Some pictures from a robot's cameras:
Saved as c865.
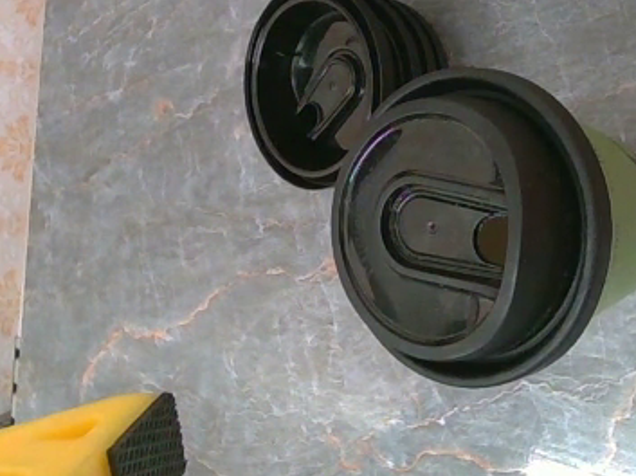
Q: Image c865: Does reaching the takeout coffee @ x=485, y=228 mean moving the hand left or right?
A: right
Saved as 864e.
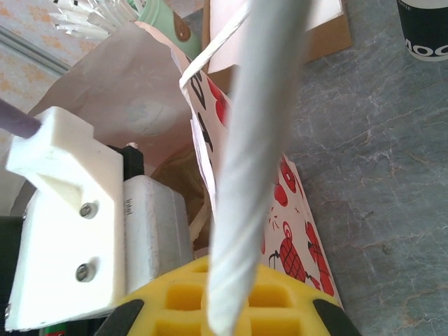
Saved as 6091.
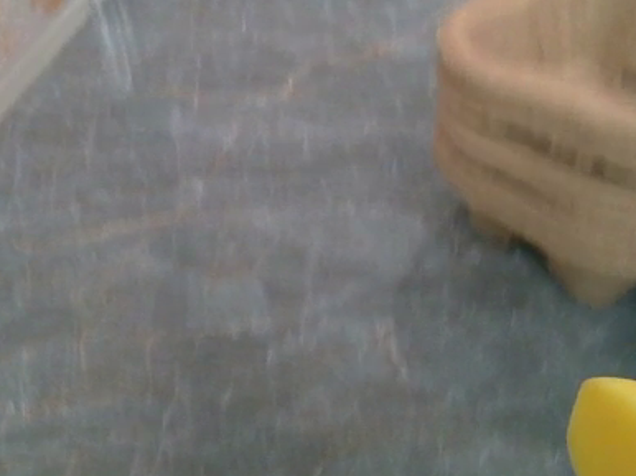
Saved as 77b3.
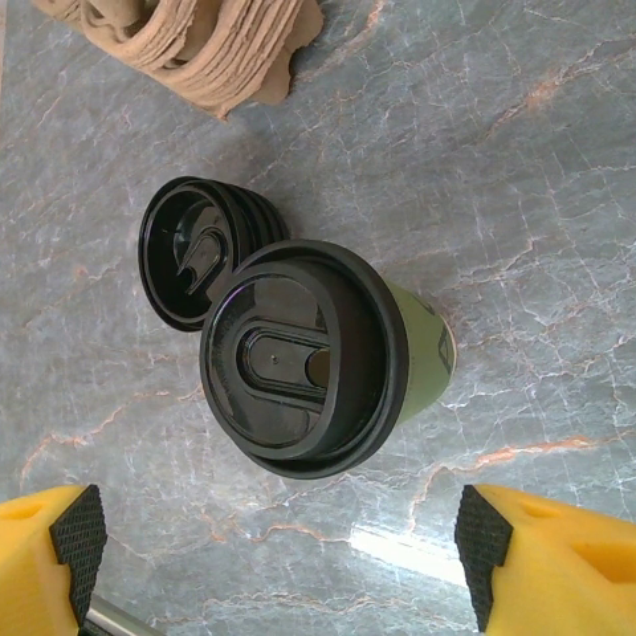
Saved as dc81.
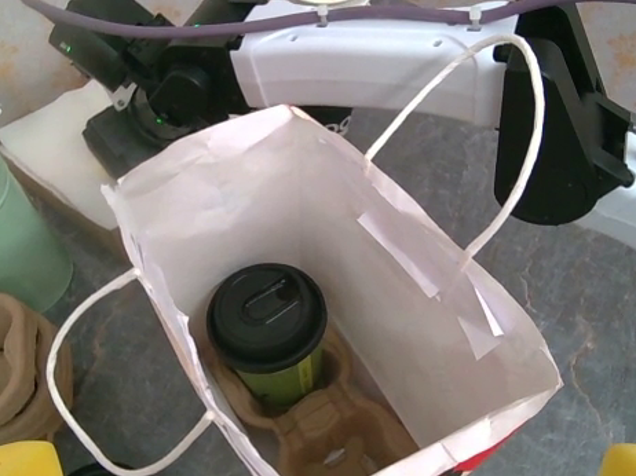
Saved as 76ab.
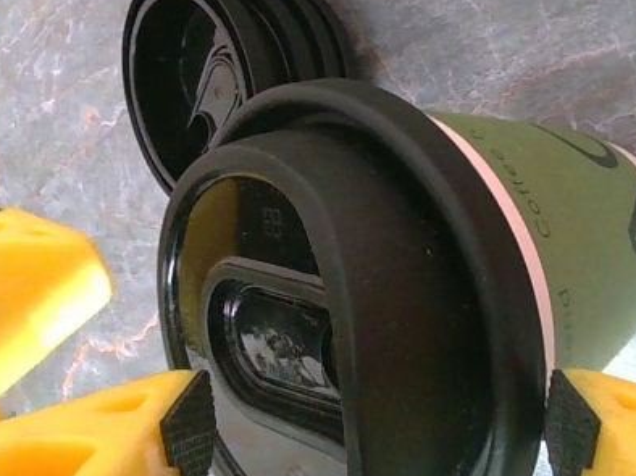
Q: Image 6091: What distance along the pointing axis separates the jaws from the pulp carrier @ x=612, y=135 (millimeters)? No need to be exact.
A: 94
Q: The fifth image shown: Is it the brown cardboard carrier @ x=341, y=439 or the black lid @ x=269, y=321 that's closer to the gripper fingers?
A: black lid
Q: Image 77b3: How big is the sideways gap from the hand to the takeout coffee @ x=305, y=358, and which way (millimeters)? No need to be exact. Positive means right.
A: +9
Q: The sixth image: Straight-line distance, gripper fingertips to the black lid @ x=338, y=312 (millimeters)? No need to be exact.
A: 16
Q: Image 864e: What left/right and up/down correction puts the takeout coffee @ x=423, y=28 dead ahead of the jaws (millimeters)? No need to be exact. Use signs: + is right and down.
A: [+186, -77]
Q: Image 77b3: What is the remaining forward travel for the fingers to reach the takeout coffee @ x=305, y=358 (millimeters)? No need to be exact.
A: 88
